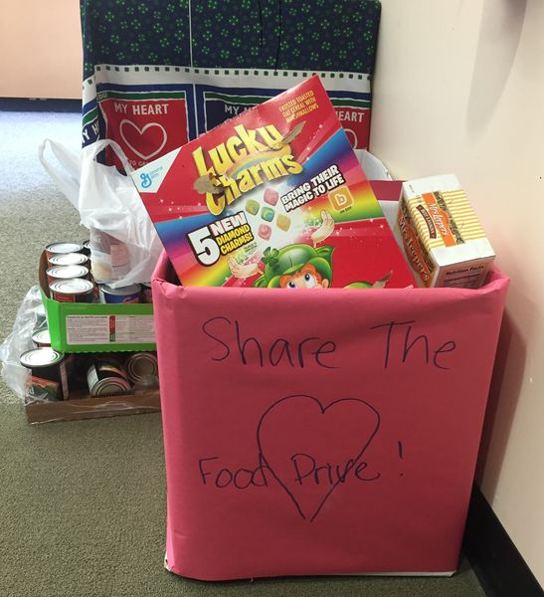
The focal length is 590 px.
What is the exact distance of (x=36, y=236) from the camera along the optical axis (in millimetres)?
2150

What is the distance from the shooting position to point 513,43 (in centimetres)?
80

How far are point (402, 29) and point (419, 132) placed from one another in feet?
0.77

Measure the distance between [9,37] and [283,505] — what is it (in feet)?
13.3

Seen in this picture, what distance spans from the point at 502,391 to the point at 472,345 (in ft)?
0.53

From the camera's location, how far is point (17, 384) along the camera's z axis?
1.35 m

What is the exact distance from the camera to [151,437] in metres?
1.22

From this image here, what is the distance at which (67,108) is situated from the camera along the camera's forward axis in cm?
419

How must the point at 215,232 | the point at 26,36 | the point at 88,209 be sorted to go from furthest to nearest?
the point at 26,36, the point at 88,209, the point at 215,232

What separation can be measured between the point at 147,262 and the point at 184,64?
444mm

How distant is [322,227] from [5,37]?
13.0 ft

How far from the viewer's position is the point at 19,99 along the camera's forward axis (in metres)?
4.29

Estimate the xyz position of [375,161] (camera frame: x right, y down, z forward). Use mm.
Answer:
(228, -301, 1311)

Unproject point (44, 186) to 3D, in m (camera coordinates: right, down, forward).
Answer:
(-1.02, -0.50, 2.66)

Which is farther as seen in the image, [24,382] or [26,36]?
[26,36]

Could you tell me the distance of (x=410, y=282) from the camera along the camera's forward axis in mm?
817

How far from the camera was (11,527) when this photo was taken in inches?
39.1

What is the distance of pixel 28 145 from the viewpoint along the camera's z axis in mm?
3275

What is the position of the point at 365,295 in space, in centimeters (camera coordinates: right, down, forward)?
(11, 0, 72)

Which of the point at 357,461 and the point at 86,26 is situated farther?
the point at 86,26

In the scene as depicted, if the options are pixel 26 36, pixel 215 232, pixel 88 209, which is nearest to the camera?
pixel 215 232

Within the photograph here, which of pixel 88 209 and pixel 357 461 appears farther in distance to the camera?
pixel 88 209

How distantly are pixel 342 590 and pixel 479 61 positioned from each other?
82 cm
